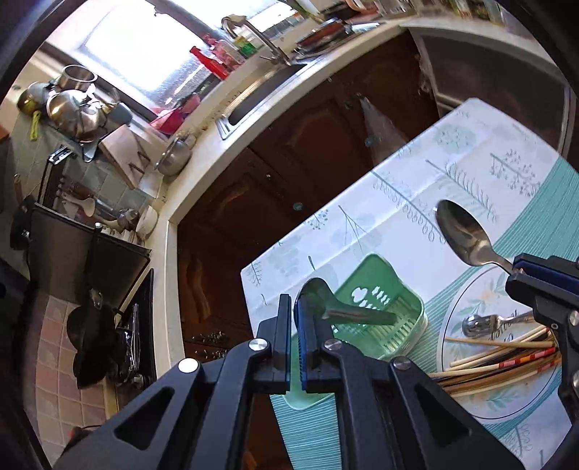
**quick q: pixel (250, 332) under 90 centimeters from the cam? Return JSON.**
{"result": true}

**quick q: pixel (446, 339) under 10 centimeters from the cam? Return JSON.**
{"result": false}

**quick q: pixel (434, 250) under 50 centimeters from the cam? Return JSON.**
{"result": true}

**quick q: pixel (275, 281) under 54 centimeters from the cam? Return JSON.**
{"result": true}

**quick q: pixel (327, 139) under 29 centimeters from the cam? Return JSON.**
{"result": false}

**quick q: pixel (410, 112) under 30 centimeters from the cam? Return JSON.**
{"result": false}

